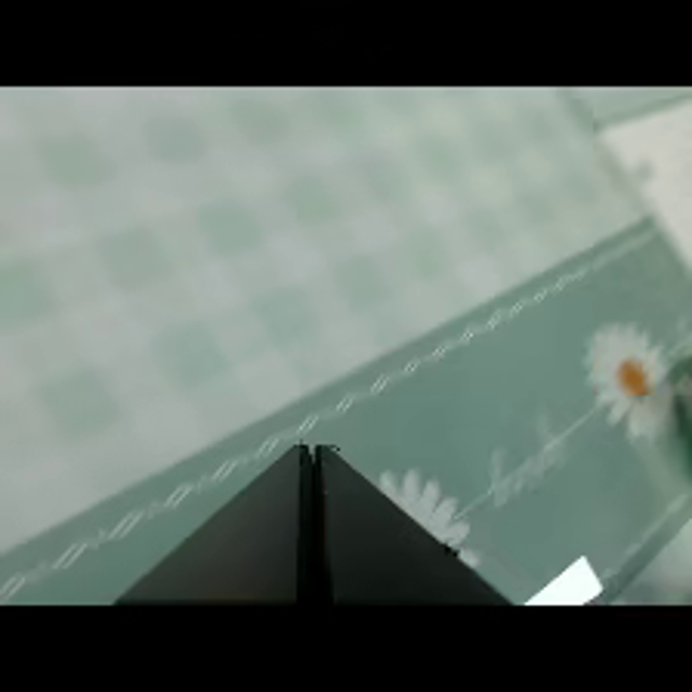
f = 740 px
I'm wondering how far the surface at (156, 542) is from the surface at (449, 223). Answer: Roughly 0.377 m
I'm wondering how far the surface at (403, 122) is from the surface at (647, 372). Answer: Roughly 0.335 m
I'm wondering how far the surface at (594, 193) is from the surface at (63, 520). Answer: Roughly 0.623 m
